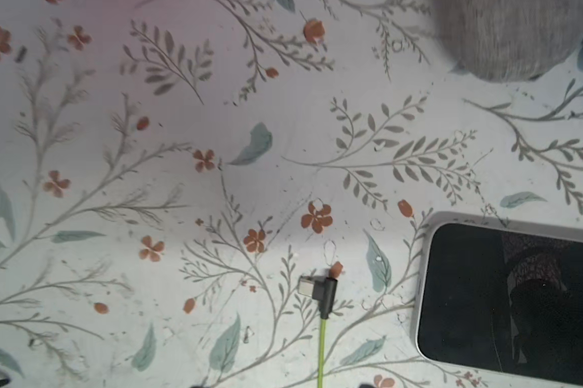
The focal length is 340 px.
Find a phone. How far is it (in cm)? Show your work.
Pixel: (545, 307)
Edge pixels: (552, 380), (575, 241)
Size in the image = √((575 - 552)² + (380 - 241)²) = 141 px
Real size ≈ 6.9 cm
Distance from the camera = focal length × real size / size in the image = 340 × 6.9 / 141 = 16.6 cm
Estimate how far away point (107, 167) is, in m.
0.182
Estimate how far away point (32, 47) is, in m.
0.181
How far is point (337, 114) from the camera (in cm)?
17.8
